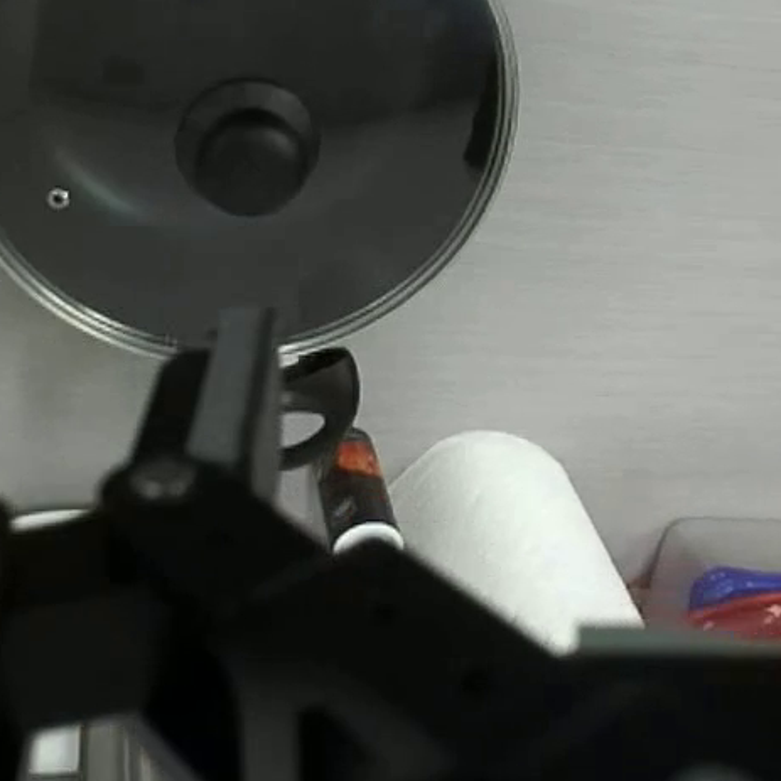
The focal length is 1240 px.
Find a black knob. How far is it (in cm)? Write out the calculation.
Location: (248, 142)
Edges: (184, 115), (308, 177)
Size in the image = √((308 − 184)² + (177 − 115)²) = 139 px
Actual size ≈ 6.1 cm
Distance = focal length × actual size ÷ size in the image = 1240 × 6.1 ÷ 139 = 54.4 cm
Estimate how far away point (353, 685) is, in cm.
8.6
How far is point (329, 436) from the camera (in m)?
0.636
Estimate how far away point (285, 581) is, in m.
0.097
